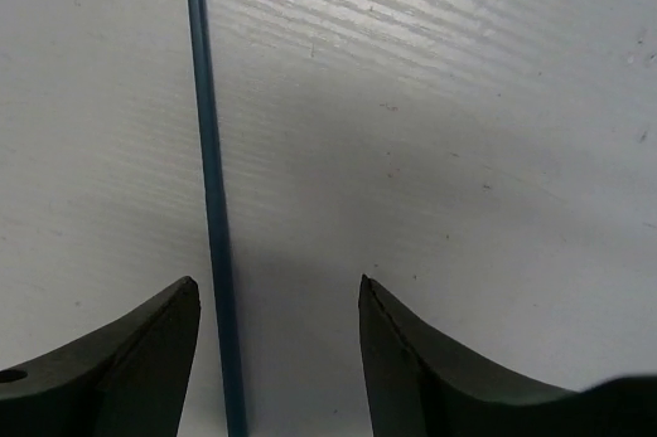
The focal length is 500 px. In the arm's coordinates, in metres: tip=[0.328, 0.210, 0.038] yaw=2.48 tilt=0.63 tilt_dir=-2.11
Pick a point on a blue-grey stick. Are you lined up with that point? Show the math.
Blue-grey stick: pixel (230, 319)
Spot straight below the gripper: (287, 265)
Error right in the picture ≈ -0.020 m
Error up in the picture ≈ -0.021 m
Picture right, in the arm's axes = (cos(yaw), sin(yaw)) = (cos(2.48), sin(2.48)) = (-0.789, 0.614)
Picture up, in the arm's axes = (-sin(yaw), cos(yaw)) = (-0.614, -0.789)
Move = error right · picture right + error up · picture up = -0.020 · (-0.789, 0.614) + (-0.021) · (-0.614, -0.789) = (0.029, 0.004) m
New position = tip + move = (0.328, 0.210) + (0.029, 0.004) = (0.357, 0.214) m
Distance to move = √(0.029² + 0.004²) = 0.029 m
Lined up (within 0.02 m)? 0.029 ≥ 0.02, so no
